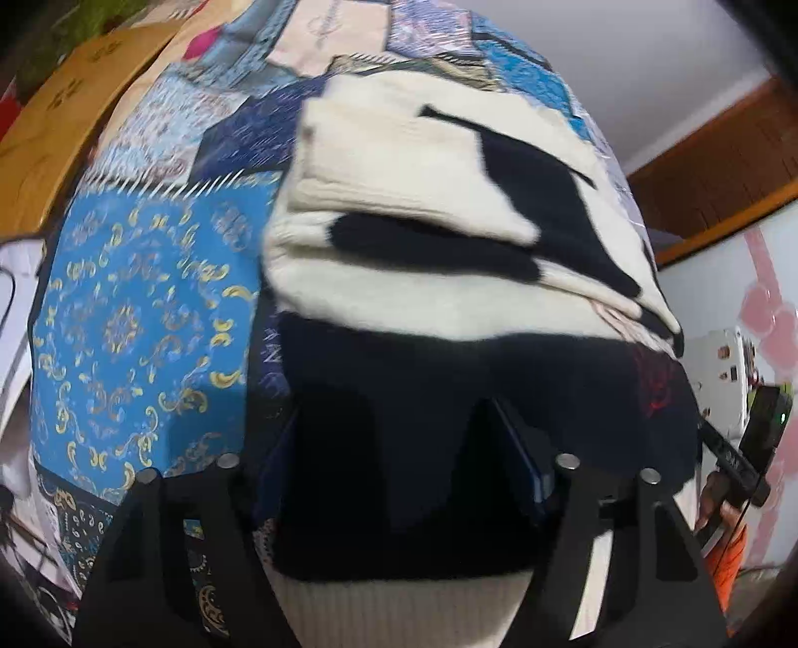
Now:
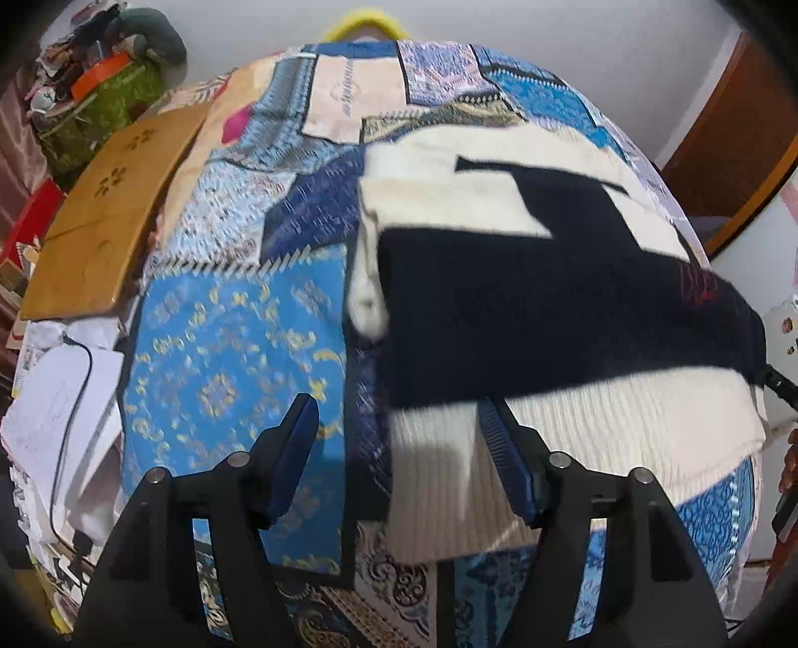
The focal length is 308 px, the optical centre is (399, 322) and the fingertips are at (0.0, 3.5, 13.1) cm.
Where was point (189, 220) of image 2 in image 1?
[125, 134]
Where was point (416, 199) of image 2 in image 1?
[364, 129]
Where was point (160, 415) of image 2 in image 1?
[65, 351]
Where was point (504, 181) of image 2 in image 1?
[467, 137]
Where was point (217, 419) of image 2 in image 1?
[118, 357]
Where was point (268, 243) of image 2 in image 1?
[200, 163]
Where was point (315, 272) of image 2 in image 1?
[241, 199]
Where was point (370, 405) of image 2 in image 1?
[277, 354]
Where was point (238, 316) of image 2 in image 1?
[154, 241]
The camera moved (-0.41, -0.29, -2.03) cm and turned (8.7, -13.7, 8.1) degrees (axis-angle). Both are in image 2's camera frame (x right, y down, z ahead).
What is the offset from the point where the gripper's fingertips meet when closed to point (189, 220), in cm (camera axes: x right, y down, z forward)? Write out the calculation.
Match in image 1: (125, 134)
Lens distortion: too large to triangulate
Depth by eye ≈ 22.4 cm
Right of the camera ≈ -19.4 cm
Down from the camera ≈ -9.4 cm
Offset = (right, down, depth) - fingertips = (-19.4, -9.4, 22.4) - (0.0, 3.5, 13.1) = (-19.4, -12.9, 9.3) cm
Between the fingers? no
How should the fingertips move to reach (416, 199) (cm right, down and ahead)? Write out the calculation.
Match in image 1: (364, 129)
Lens distortion: too large to triangulate
Depth by eye ≈ 18.2 cm
Right of the camera ≈ 1.0 cm
Down from the camera ≈ -7.7 cm
Offset = (right, down, depth) - fingertips = (1.0, -7.7, 18.2) - (0.0, 3.5, 13.1) = (1.0, -11.2, 5.1) cm
Between the fingers? no
